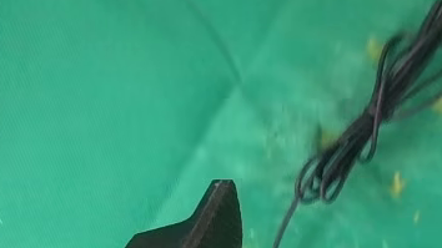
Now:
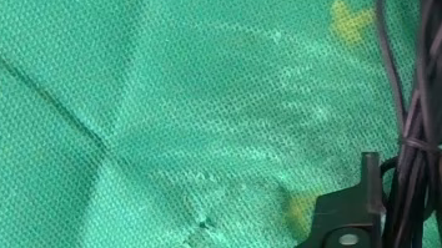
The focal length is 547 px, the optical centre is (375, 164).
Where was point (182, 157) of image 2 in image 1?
[275, 95]
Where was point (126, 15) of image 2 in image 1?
[270, 18]
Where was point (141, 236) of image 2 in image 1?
[242, 130]
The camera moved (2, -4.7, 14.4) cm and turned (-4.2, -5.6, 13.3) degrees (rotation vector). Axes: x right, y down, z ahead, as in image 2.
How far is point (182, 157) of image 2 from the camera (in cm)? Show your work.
Match in image 1: (275, 95)
Lens distortion: small
With the camera's turn undone = (275, 95) rotated by (4.2, 5.6, -13.3) degrees = (311, 74)
Disparity in x = 311 - 182 = 129 px
Pixels from centre = 311 - 375 = -64 px
Depth = (focal length × move right - pixels from centre × move ahead) / disparity = (547 × 2 - (-64) × 14.4) / 129 = (1094 - (-921.6)) / 129 = 2015.6 / 129 = 15.6 cm
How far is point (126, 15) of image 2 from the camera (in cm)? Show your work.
Match in image 1: (270, 18)
Lens distortion: small
With the camera's turn undone = (270, 18) rotated by (4.2, 5.6, -13.3) degrees = (287, 0)
Disparity in x = 287 - 126 = 161 px
Pixels from centre = 287 - 375 = -88 px
Depth = (focal length × move right - pixels from centre × move ahead) / disparity = (547 × 2 - (-88) × 14.4) / 161 = (1094 - (-1267.2)) / 161 = 2361.2 / 161 = 14.7 cm
